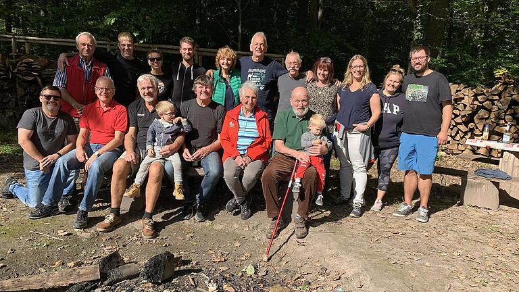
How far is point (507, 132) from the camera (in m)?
6.480
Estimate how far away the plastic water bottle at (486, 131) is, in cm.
705.5
